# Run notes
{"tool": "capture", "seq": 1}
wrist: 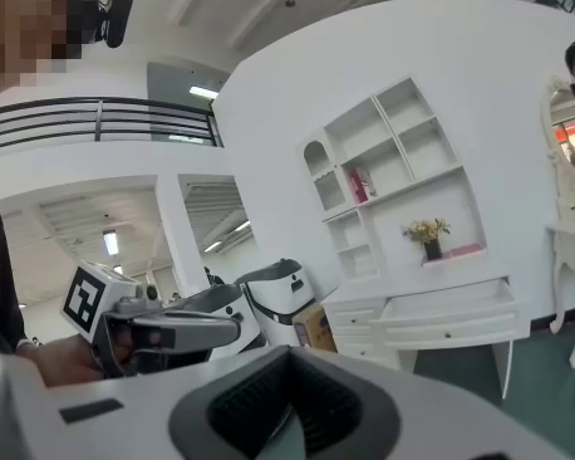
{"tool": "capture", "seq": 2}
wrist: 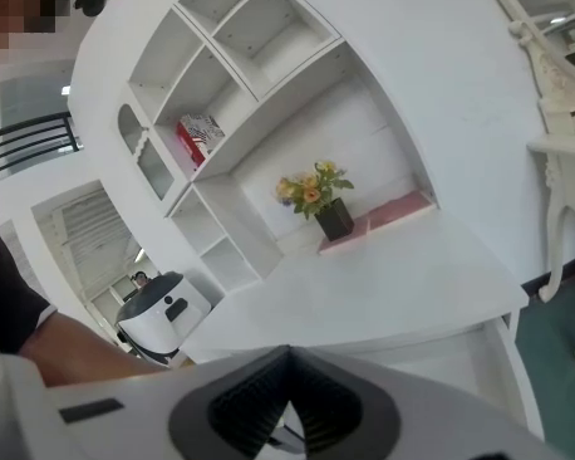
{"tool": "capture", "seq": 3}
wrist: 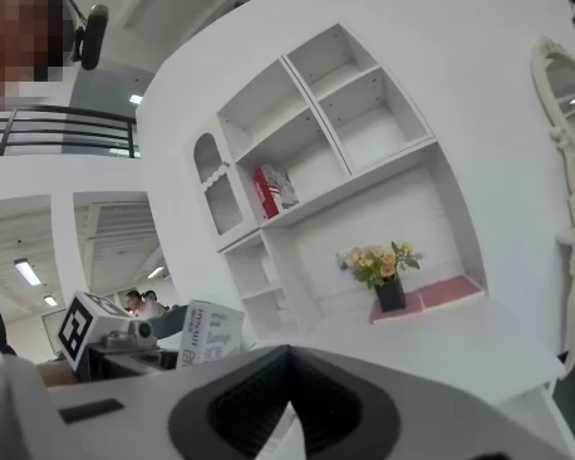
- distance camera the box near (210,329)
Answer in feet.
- 0.4 feet
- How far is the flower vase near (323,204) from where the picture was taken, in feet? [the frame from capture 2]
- 2.0 feet
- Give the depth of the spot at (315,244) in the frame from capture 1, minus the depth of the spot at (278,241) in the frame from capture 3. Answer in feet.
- 3.2 feet
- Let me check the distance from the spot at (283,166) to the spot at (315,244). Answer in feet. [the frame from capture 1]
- 2.8 feet
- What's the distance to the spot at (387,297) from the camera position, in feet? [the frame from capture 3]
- 2.0 feet
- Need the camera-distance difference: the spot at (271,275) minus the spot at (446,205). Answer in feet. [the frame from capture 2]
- 1.2 feet
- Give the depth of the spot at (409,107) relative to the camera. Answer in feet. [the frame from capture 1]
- 3.7 feet
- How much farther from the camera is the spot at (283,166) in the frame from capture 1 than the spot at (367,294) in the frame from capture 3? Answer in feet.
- 3.7 feet
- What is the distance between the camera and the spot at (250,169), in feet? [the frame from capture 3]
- 3.0 feet
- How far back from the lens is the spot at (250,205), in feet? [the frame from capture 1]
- 7.8 feet
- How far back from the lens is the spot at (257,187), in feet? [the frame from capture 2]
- 3.0 feet
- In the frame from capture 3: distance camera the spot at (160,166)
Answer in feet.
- 5.4 feet
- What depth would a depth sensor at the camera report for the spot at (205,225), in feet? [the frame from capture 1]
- 15.4 feet
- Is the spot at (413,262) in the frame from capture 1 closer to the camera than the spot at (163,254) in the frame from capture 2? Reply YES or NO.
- YES
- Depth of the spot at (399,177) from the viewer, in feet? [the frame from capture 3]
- 2.4 feet
